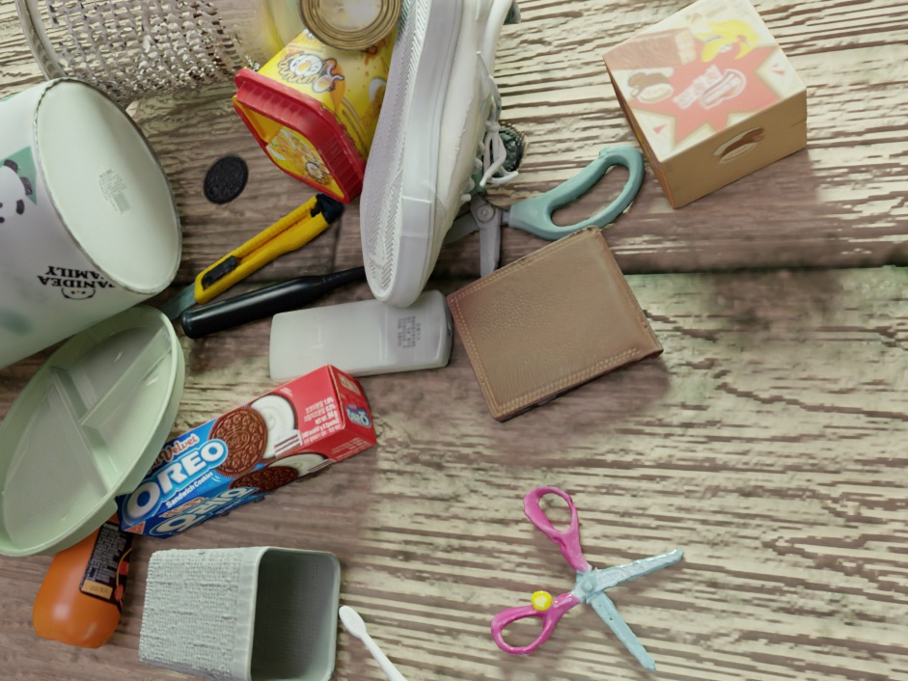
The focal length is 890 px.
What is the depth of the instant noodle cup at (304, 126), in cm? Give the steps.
Edge pixels: (307, 31), (307, 185)
Physical size across the line of sight ~ 12.2 cm
Apparent size = 185 - 31 = 154 px
Distance from the camera = focal length * physical size / apparent size = 890 * 12.2 / 154 = 70.5 cm
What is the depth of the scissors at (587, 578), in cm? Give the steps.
Edge pixels: (554, 487), (513, 654)
Physical size across the line of sight ~ 11.1 cm
Apparent size = sqrt((554 - 513)**2 + (654 - 487)**2) = 172 px
Distance from the camera = focal length * physical size / apparent size = 890 * 11.1 / 172 = 57.4 cm
